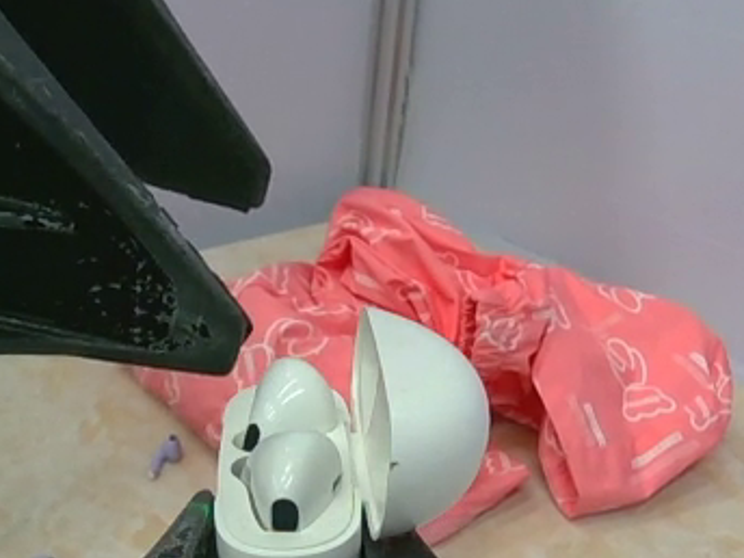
**Question:** Which way in the image should the seated white earbud at (293, 466) be dragged so it ends up nearer the lid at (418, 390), right or left?
(A) right
(B) left
**Answer:** A

**Question:** If the photo is flipped horizontally, on which side of the seated white earbud at (293, 466) would the lid appear: left or right?
(A) left
(B) right
**Answer:** A

